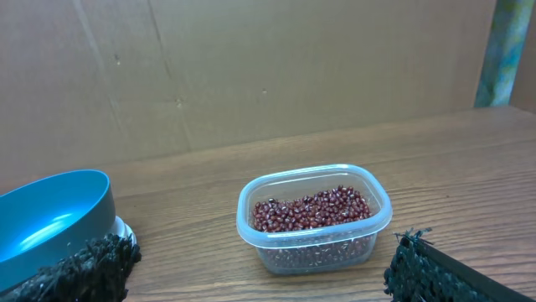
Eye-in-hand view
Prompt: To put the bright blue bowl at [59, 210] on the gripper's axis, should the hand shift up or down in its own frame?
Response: down

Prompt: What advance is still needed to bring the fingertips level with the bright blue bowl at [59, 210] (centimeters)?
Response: ~23.3 centimeters

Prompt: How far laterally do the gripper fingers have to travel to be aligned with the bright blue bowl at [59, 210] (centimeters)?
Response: 29.0 centimeters left

